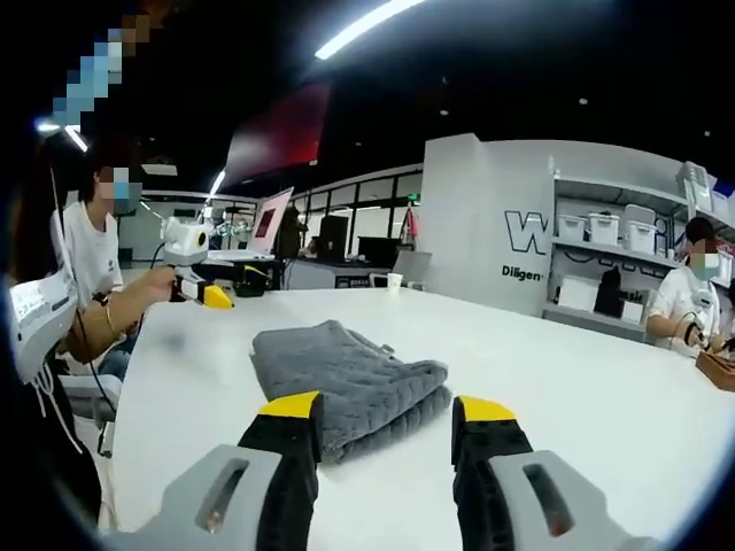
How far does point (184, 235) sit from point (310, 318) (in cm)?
36.3

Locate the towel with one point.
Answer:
(345, 379)

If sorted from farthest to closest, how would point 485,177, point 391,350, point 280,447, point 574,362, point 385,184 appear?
point 385,184 → point 485,177 → point 574,362 → point 391,350 → point 280,447

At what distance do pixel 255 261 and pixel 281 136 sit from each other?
0.460 m

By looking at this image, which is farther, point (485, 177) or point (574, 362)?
point (485, 177)

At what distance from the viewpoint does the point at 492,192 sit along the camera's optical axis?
2540 millimetres

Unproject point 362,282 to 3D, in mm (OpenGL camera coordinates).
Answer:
(-204, 55, -2785)

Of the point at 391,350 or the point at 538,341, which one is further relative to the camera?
the point at 538,341

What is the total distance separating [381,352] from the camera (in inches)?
13.73

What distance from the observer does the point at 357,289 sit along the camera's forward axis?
1106mm

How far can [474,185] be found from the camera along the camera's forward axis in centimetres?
253.9

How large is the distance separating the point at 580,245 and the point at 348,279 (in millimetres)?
2340

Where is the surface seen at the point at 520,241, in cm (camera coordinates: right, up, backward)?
(157.3, 51.7, -236.3)

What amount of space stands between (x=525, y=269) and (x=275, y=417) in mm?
2816

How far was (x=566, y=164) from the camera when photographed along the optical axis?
185.7 centimetres

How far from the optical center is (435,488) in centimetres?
14.1

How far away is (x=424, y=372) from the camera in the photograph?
257 millimetres

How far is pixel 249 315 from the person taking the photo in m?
0.531
